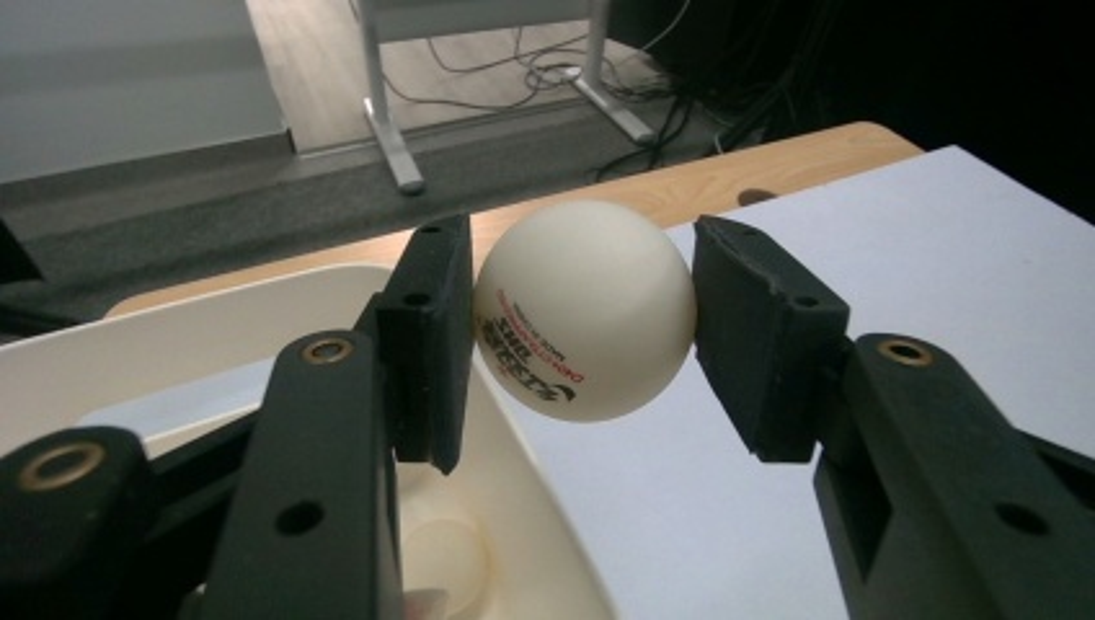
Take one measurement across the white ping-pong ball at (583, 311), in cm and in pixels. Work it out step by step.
Real size ≈ 4.2 cm
Endpoints: (479, 322), (692, 300)
Size in the image = sqrt((692 - 479)^2 + (322 - 300)^2) = 214 px
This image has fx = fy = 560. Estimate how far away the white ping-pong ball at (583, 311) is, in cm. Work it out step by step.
Distance = focal length * real size / size in the image = 560 * 4.2 / 214 = 11.0 cm
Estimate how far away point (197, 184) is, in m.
1.587
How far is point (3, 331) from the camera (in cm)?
114.0
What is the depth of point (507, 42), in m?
2.437
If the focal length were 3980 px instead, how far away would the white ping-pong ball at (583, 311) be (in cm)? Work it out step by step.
Distance = focal length * real size / size in the image = 3980 * 4.2 / 214 = 78.1 cm
